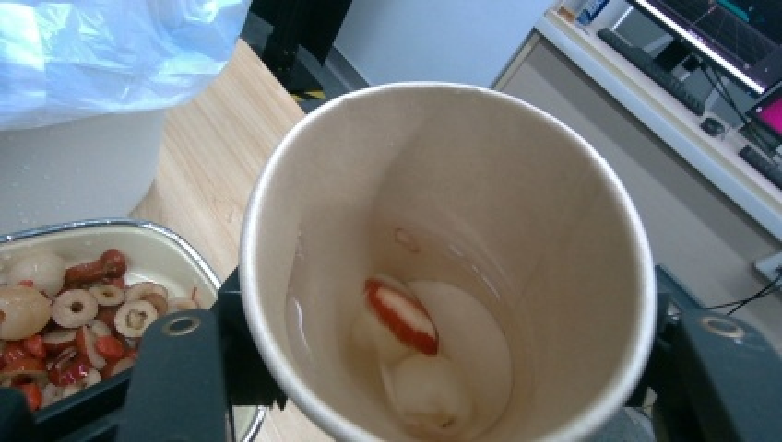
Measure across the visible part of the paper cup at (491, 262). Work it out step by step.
Physical size ≈ 7.4 cm
Edges: (240, 262), (651, 262)
Apparent size = 651 - 240 = 411 px
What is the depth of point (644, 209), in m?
1.256
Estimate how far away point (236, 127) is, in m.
0.478
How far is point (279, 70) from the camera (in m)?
1.610
